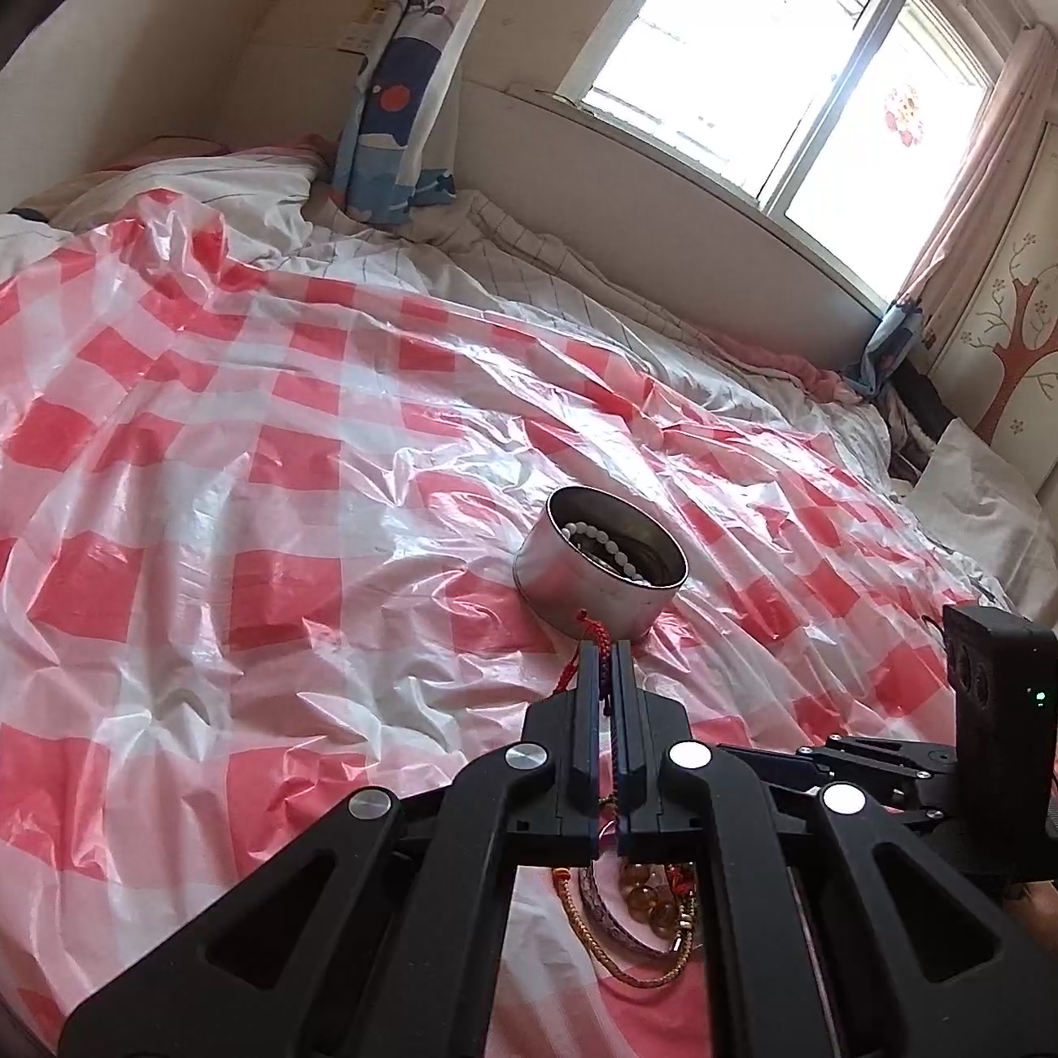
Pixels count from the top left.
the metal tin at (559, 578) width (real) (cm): 8.9
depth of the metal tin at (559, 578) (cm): 27.6
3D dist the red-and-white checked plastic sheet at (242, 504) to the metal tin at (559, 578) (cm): 18.1
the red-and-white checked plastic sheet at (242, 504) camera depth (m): 0.219
